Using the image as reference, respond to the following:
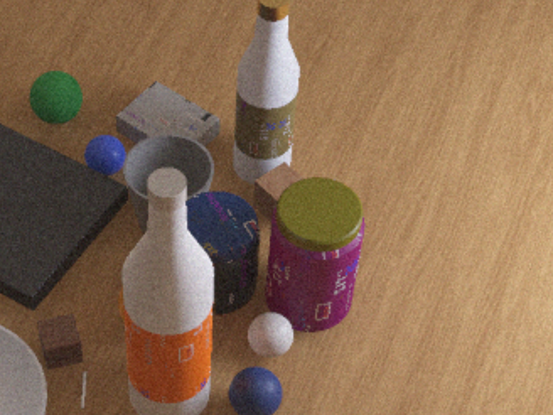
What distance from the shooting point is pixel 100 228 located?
1.385 m

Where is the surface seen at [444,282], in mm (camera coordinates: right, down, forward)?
(165, 75, 1376)

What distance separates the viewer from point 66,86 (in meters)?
1.446

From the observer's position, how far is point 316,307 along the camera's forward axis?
1290mm

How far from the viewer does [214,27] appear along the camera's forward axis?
1588mm

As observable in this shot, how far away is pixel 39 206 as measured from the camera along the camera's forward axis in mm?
1378

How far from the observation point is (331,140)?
1.487m

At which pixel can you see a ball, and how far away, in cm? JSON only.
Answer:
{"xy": [56, 97], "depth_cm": 144.0}

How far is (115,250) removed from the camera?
54.26 inches

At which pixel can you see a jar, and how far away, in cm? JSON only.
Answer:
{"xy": [314, 253], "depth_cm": 123.2}

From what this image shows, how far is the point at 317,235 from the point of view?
1.225 metres
